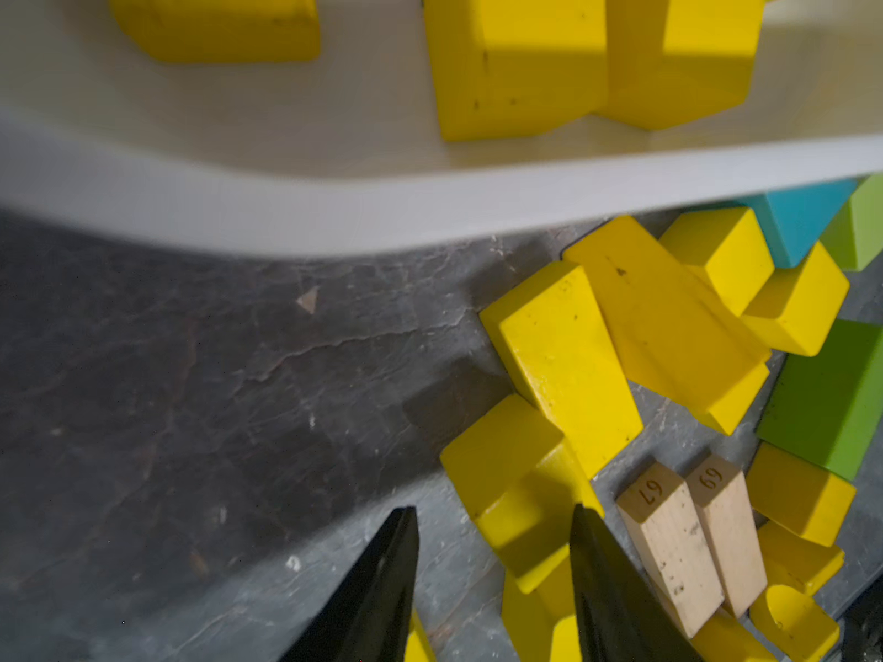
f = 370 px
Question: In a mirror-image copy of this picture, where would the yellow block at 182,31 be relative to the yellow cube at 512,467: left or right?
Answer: Right

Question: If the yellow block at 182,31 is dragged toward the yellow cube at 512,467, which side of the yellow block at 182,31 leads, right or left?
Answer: Right

